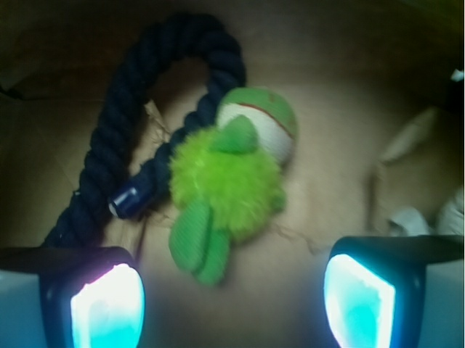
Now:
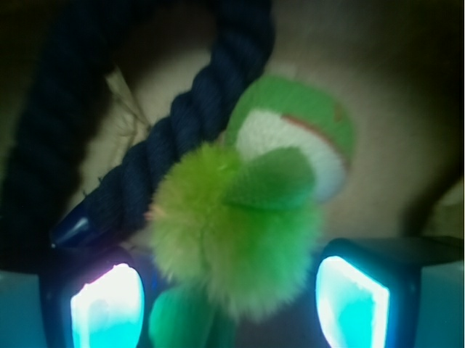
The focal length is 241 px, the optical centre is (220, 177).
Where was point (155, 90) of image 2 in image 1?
[175, 113]
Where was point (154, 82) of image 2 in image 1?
[174, 109]
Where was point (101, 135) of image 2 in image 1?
[142, 145]
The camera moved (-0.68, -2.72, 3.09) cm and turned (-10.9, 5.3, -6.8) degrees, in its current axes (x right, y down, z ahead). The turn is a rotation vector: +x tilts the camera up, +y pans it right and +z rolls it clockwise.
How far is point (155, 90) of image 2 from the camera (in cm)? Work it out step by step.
In image 1: (175, 113)
Lens distortion: small
With the camera's turn undone = (175, 113) rotated by (10.9, -5.3, 6.8) degrees = (159, 52)
Parallax in y = 52 - 90 = -38 px
Pixels from centre = 52 - 177 = -125 px
Depth = (focal length * move down - pixels from centre * move ahead) / parallax = (241 * (-2.72) - (-125) * 3.09) / (-38) = (-655.52 - (-386.25)) / (-38) = -269.27 / (-38) = 7.1 cm
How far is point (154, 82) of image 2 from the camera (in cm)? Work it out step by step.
In image 1: (174, 109)
Lens distortion: small
With the camera's turn undone = (174, 109) rotated by (10.9, -5.3, 6.8) degrees = (158, 47)
Parallax in y = 47 - 82 = -35 px
Pixels from centre = 47 - 177 = -130 px
Depth = (focal length * move down - pixels from centre * move ahead) / parallax = (241 * (-2.72) - (-130) * 3.09) / (-35) = (-655.52 - (-401.7)) / (-35) = -253.82 / (-35) = 7.3 cm
